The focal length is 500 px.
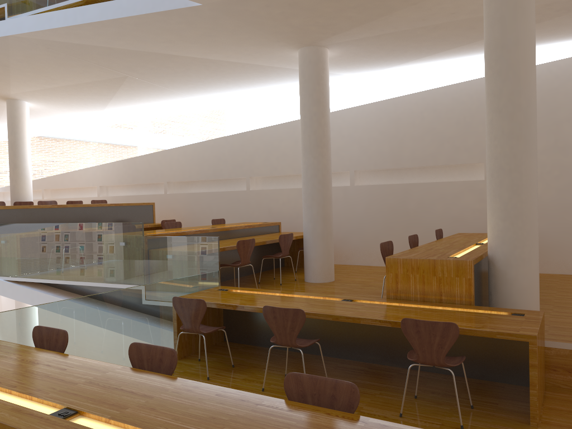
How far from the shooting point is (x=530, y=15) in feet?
14.2

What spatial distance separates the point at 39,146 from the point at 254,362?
1112 cm

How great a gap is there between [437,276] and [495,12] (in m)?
2.39

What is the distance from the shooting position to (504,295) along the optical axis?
14.5ft

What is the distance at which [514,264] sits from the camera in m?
4.37

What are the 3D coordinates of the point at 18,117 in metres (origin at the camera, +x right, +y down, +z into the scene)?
(-5.66, -2.06, 10.46)

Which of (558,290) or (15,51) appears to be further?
(15,51)

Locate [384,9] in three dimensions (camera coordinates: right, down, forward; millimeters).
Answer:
(1077, -2243, 5412)

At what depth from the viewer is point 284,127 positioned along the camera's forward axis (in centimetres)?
924

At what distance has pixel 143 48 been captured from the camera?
283 inches

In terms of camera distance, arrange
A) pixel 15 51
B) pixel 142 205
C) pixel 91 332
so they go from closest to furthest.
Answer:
1. pixel 91 332
2. pixel 15 51
3. pixel 142 205

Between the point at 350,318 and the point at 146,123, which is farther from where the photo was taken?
the point at 146,123

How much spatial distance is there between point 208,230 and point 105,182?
586 centimetres

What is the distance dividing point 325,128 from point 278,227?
2395 millimetres

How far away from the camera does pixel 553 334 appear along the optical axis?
4035 mm

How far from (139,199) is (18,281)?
4.28 m

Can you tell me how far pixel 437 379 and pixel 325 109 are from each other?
13.1 ft

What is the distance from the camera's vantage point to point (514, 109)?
14.2ft

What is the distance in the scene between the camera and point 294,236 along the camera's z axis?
24.9 ft

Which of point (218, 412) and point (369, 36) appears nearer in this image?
point (218, 412)

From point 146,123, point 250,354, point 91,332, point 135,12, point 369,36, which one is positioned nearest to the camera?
point 91,332

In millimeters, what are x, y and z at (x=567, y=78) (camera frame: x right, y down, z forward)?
(3913, -1892, 6892)

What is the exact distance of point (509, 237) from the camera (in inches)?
172
